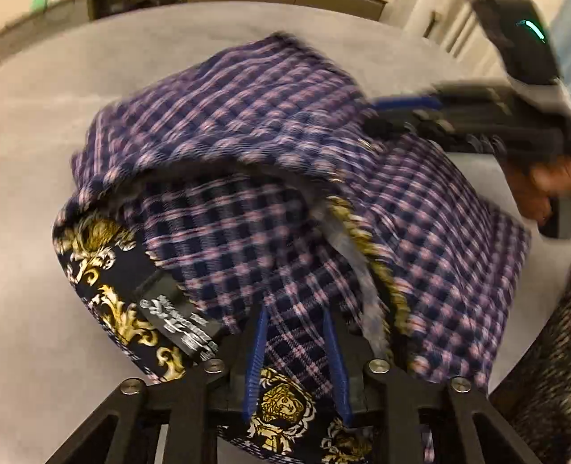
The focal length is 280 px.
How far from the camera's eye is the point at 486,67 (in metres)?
1.225

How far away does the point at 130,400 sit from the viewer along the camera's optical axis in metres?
0.060

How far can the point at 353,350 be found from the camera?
8.9 cm

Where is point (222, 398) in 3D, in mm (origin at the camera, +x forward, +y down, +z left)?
(69, 48, 18)

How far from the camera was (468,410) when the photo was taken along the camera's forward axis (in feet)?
0.170

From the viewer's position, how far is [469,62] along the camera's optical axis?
4.343 feet

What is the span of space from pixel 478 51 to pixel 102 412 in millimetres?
2174

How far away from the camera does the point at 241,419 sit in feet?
0.211

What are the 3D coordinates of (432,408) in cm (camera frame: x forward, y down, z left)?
(6.0, 5.0, -4.2)

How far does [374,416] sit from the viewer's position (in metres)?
0.063

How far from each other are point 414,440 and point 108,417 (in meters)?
0.080

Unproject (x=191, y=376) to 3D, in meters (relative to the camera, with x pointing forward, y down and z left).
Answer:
(0.074, 0.045, 0.030)

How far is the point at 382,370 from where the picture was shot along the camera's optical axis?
7.5 centimetres

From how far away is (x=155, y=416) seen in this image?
0.202 feet
